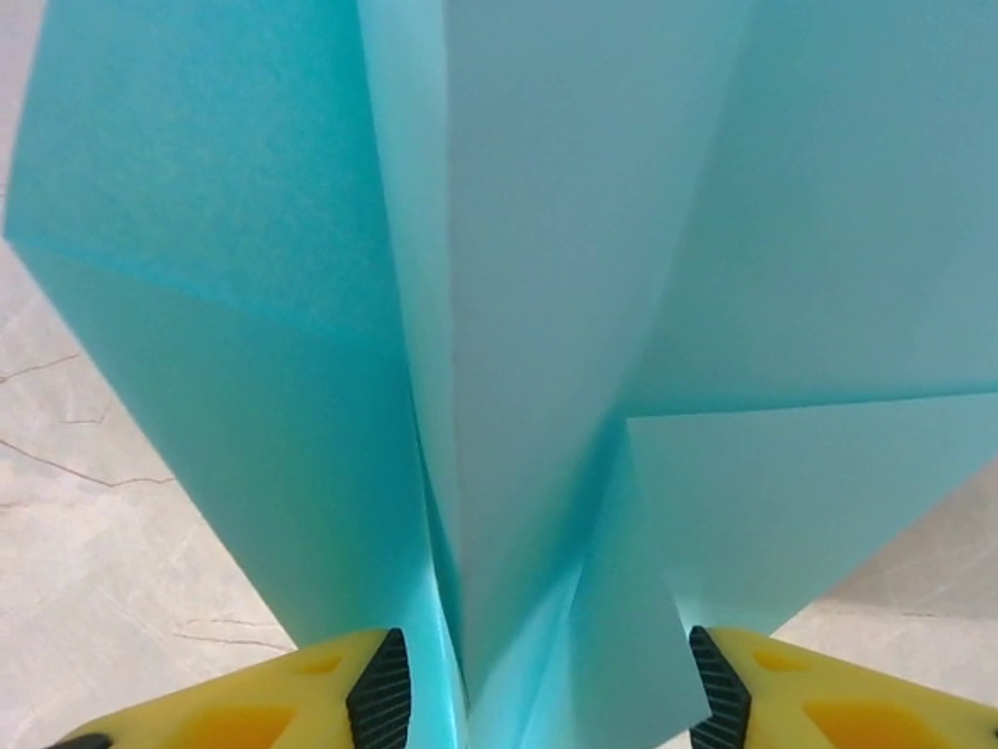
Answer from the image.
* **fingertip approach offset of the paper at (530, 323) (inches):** 0.7
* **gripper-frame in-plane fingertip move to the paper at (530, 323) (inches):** left: 0.1 and up: 1.7
